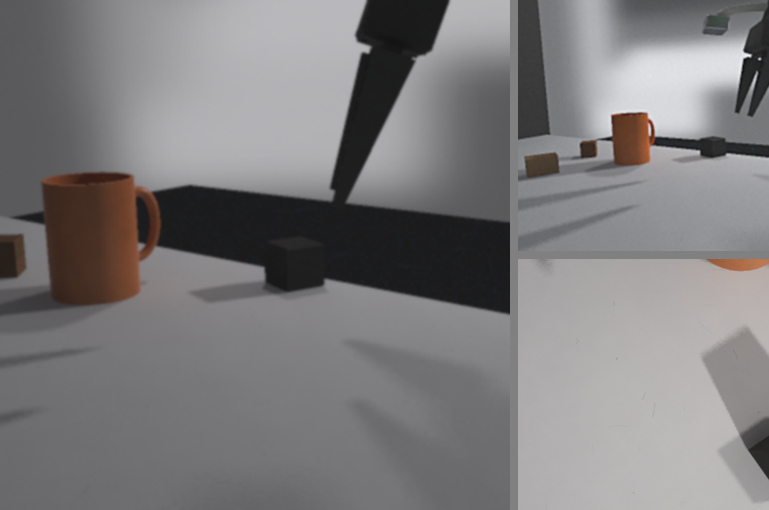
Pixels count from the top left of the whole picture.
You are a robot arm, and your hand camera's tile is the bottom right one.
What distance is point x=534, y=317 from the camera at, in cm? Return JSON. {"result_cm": 26.8}
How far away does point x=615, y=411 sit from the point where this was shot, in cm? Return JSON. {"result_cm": 25.9}
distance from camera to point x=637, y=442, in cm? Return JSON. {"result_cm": 25.7}
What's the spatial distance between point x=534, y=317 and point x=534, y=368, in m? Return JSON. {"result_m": 0.041}
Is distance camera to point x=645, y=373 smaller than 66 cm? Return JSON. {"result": true}
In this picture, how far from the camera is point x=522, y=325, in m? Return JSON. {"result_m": 0.266}
